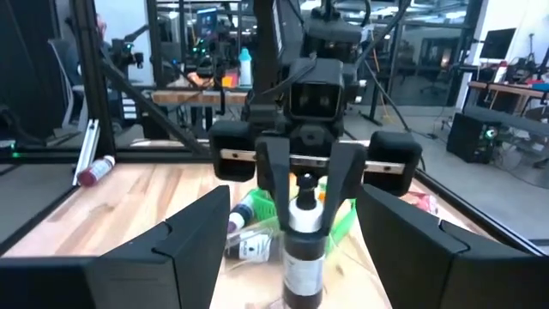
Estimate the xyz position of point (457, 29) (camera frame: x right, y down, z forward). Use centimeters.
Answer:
(302.2, -199.4, 451.6)

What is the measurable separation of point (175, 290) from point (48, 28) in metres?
4.09

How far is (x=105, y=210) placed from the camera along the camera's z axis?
480 mm

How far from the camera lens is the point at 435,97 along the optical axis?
4913 millimetres

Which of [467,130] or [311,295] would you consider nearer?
[311,295]

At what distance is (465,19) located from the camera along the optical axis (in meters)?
4.45

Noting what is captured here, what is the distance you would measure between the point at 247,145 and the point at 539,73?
412.2 cm

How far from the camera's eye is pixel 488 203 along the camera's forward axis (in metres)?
2.21

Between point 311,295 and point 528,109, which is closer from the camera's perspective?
point 311,295

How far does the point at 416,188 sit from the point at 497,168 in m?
3.09

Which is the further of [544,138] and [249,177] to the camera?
[544,138]

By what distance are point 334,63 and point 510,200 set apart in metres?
2.85

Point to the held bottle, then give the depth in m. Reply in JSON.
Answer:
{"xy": [302, 245], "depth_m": 0.202}

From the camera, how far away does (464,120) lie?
3.08m

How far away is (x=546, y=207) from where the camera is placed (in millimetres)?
2206

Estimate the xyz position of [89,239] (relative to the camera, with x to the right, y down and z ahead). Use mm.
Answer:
(-271, 129, 409)

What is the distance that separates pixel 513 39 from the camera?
3.23 m

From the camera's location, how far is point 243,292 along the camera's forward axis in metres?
0.33
